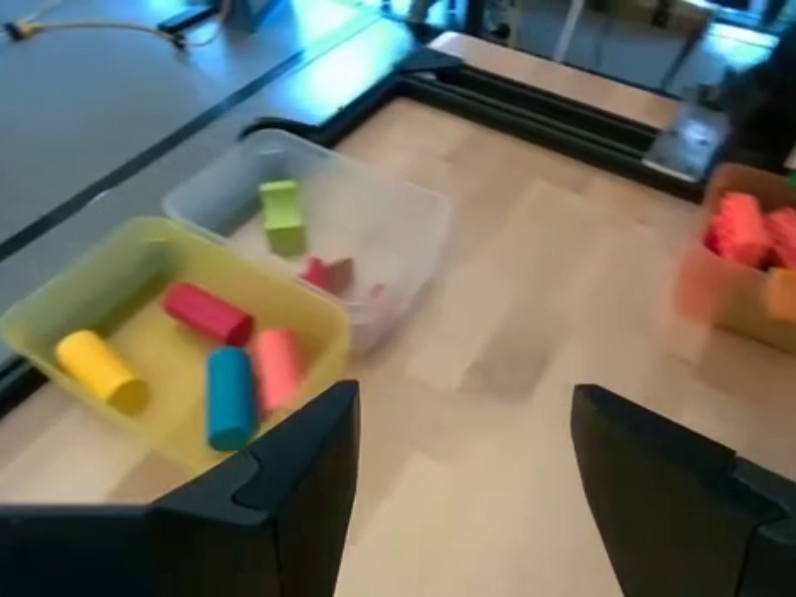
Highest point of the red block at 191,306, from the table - 0.032 metres
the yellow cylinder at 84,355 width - 0.027 metres
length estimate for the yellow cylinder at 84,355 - 0.067 metres
